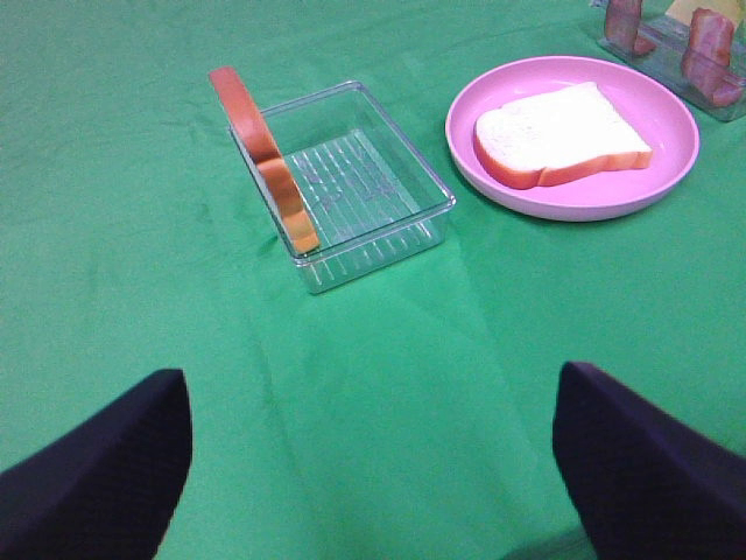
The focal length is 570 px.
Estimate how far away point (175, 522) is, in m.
0.346
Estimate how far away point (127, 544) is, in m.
0.093
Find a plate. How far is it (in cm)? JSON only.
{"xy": [604, 195], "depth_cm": 48.5}
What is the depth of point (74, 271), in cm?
48.4
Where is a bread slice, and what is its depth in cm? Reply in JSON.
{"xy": [565, 134], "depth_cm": 50.7}
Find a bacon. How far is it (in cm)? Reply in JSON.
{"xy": [705, 61], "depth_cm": 52.5}
